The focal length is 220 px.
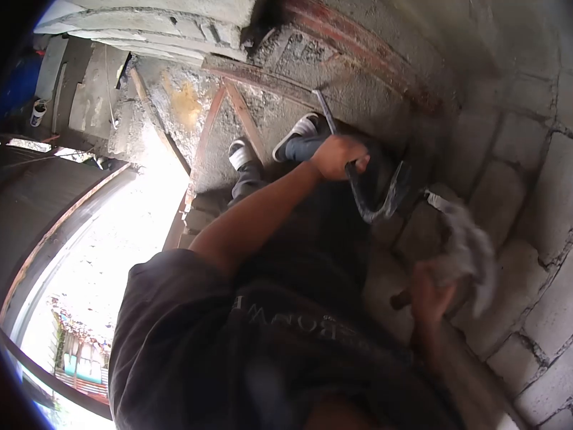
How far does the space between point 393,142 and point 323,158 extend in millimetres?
662

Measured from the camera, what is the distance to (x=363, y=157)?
0.37 m

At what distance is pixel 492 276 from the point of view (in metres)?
0.14

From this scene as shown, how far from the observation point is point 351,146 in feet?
1.22

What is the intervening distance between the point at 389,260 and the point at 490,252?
2.713ft

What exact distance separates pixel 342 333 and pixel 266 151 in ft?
3.02

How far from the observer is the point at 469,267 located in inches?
6.37

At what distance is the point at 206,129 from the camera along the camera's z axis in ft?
3.52

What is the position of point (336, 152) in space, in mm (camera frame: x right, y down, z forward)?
(88, -114, 379)

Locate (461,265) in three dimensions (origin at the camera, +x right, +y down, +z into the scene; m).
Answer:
(0.184, 0.056, 0.175)

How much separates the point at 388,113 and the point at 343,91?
0.791ft

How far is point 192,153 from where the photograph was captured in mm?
1337

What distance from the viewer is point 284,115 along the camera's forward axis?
0.95m

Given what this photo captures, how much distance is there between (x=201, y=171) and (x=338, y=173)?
102.3 centimetres

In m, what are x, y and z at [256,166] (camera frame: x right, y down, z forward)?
(-0.160, -0.251, 1.133)

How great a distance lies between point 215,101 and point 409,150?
98.6 cm

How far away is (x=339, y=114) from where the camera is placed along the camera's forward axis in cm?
78.0

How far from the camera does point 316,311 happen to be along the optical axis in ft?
0.80
